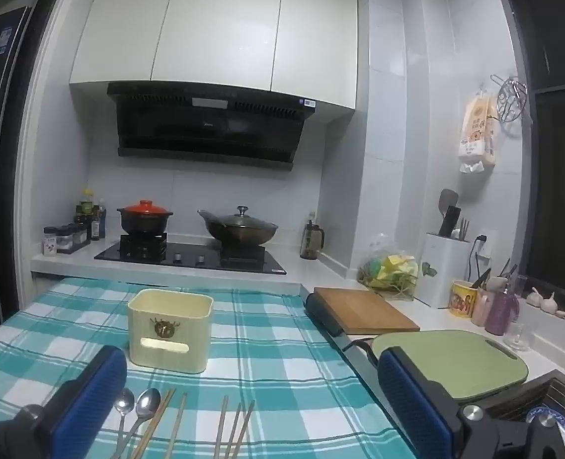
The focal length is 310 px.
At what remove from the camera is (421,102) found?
1.07 meters

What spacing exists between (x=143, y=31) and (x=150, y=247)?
95.1cm

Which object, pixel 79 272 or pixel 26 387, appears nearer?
pixel 26 387

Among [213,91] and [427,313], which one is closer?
[427,313]

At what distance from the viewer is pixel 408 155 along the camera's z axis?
117.2cm

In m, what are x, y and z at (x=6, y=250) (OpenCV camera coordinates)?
(-0.962, 0.048, 0.742)

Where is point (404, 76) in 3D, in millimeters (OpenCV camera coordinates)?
(552, -682, 1156)

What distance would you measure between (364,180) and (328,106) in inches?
15.00

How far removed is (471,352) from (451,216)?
0.50 metres

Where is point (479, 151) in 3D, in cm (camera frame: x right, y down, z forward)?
(67.7, -27.8, 86.4)

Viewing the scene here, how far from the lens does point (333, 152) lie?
1498mm

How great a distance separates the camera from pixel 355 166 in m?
1.24

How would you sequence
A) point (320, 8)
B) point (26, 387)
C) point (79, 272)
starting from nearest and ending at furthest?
point (26, 387) < point (79, 272) < point (320, 8)

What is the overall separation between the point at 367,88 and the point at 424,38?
36.7 centimetres

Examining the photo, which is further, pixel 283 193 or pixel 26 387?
pixel 283 193

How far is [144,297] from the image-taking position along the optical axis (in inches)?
23.00

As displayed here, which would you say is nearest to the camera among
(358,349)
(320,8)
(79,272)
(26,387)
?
(26,387)

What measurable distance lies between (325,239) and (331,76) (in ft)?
2.54

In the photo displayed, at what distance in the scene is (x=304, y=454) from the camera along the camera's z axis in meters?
0.35

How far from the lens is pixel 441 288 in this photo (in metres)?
0.94

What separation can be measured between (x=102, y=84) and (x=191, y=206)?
757 millimetres

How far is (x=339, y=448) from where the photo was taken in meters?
0.37

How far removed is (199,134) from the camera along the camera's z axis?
1.33 metres
